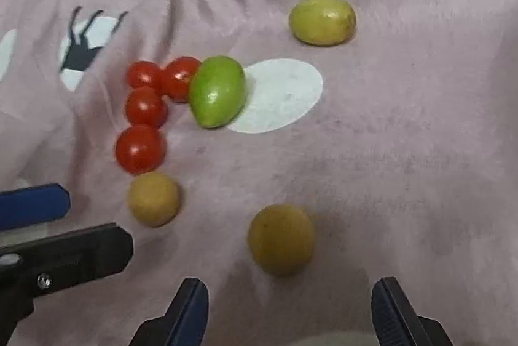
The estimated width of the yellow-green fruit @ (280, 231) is 2.6 cm.
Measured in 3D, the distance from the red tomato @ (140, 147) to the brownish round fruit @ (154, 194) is 3.8 cm.
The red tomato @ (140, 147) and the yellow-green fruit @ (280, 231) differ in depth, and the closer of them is the yellow-green fruit.
